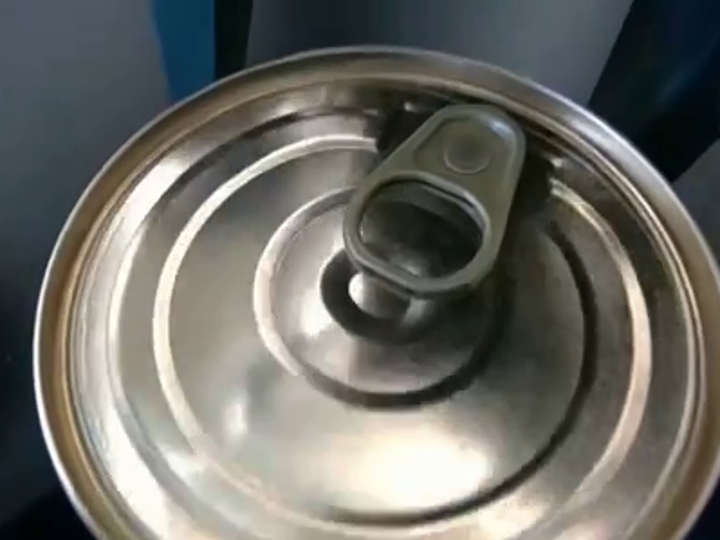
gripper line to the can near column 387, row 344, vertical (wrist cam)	Up: 0.03 meters.
